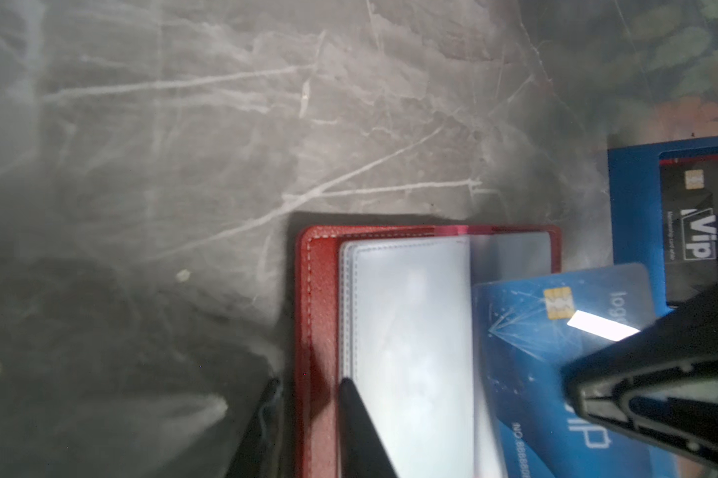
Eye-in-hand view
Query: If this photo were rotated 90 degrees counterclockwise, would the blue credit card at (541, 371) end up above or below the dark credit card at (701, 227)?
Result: below
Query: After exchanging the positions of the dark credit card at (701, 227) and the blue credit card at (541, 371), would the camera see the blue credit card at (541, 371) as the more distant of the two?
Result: yes
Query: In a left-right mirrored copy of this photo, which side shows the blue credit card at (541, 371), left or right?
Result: left
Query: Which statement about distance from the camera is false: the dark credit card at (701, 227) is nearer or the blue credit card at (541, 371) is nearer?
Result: the dark credit card is nearer
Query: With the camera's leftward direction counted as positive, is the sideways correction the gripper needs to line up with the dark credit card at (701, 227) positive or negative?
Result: negative
